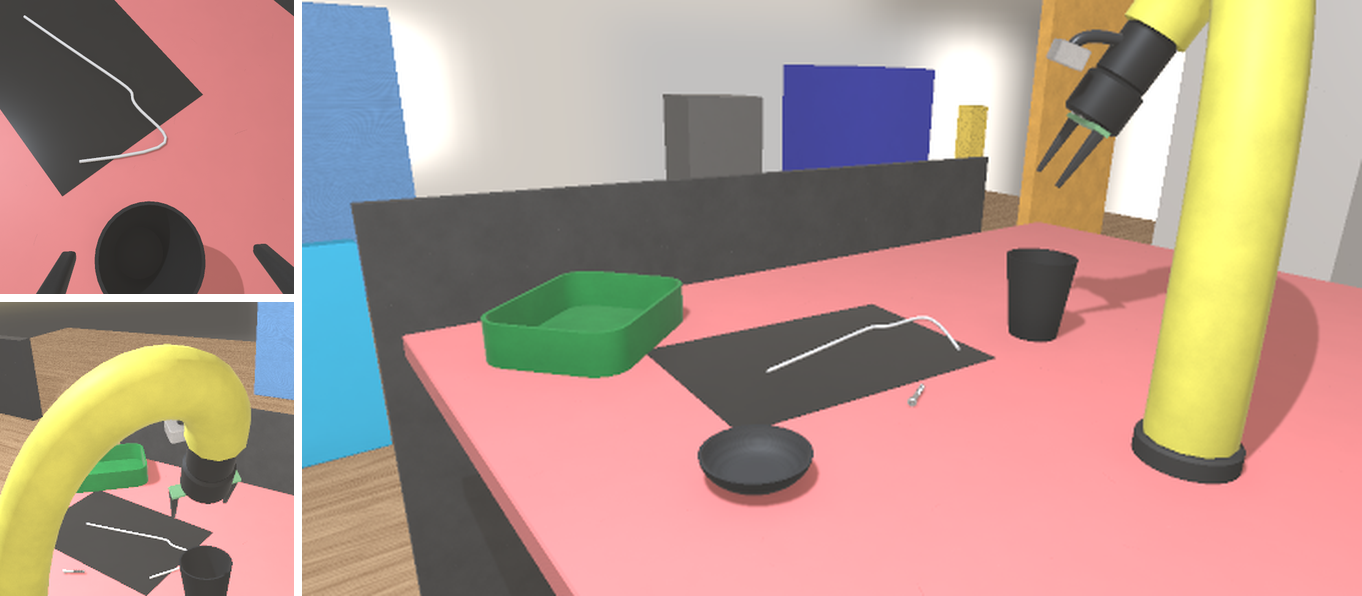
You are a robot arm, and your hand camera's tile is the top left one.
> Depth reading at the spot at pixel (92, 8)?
roughly 417 millimetres
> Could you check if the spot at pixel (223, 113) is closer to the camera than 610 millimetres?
yep
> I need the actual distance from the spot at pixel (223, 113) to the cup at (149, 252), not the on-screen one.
roughly 211 millimetres
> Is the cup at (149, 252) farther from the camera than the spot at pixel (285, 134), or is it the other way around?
the spot at pixel (285, 134)
